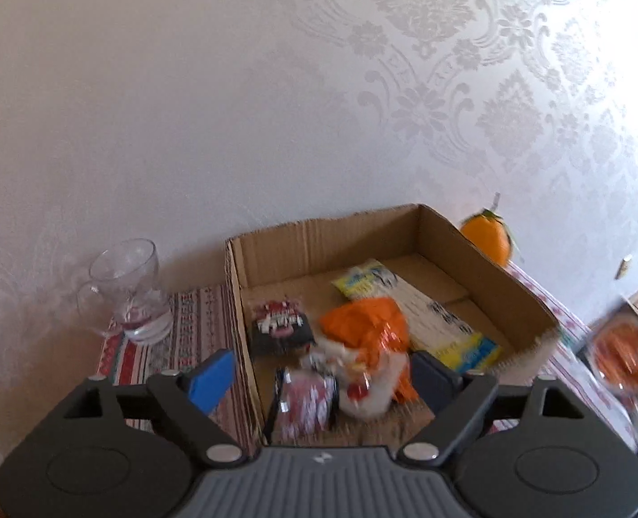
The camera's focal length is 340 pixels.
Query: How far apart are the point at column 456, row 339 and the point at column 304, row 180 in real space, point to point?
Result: Around 23.5 centimeters.
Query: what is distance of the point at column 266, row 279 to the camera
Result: Approximately 39.2 centimeters.
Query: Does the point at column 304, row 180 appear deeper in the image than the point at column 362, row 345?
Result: yes
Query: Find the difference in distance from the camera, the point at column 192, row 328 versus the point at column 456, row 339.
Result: About 6.9 centimeters.
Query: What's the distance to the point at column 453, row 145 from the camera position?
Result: Depth: 40.8 centimeters.
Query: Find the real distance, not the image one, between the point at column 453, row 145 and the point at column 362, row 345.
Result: approx 30.4 centimeters
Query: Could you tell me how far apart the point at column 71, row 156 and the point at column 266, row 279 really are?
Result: About 27.4 centimeters, straight-line.
